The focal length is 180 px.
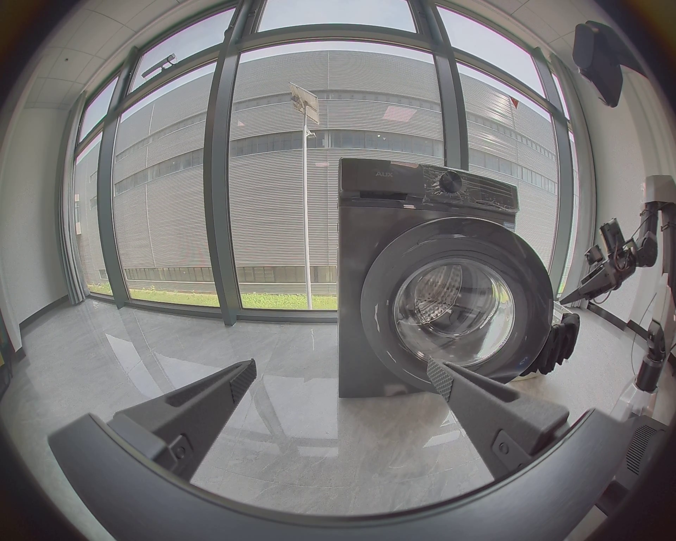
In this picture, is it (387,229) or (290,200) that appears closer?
(387,229)

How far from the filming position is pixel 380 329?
0.498 metres

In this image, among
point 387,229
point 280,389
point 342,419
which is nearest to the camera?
point 387,229

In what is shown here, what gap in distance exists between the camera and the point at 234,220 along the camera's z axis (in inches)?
42.14

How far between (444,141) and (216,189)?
1.447 m

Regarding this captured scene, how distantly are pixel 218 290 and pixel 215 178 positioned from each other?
2.250 feet

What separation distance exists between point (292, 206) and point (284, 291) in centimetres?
56.2

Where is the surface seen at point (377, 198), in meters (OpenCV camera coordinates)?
(0.096, -0.174, 0.422)

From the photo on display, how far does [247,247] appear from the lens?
1123mm

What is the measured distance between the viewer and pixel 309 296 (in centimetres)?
121.8

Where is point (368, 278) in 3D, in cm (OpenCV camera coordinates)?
(7.7, 2.2, 44.9)

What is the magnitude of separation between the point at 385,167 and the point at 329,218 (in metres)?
0.699

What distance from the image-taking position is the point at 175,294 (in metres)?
1.220

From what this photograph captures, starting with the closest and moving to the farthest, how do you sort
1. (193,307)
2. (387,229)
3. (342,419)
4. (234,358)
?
(387,229)
(342,419)
(234,358)
(193,307)

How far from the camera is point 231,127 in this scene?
89.2 centimetres

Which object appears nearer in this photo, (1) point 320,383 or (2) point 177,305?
(1) point 320,383

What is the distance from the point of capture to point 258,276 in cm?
118.0

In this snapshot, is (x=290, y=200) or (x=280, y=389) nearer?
(x=280, y=389)

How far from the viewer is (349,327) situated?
1.728 feet

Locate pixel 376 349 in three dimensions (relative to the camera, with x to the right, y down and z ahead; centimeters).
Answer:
(11.9, 24.3, 52.1)

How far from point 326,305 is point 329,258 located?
333 millimetres

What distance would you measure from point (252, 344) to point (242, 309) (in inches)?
14.75

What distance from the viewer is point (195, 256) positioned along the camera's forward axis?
44.55 inches
